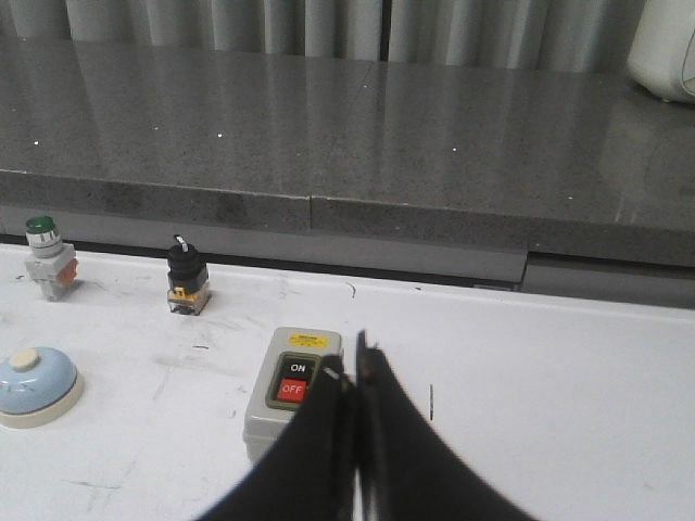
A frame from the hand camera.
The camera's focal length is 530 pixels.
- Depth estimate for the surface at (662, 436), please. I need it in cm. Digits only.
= 40.9
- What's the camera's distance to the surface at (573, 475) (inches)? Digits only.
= 14.9
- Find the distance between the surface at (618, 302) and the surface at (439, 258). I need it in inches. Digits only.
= 7.4
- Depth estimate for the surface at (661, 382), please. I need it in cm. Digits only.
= 45.8
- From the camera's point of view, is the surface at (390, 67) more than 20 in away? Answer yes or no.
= Yes.
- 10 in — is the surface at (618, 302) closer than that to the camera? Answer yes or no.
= No.
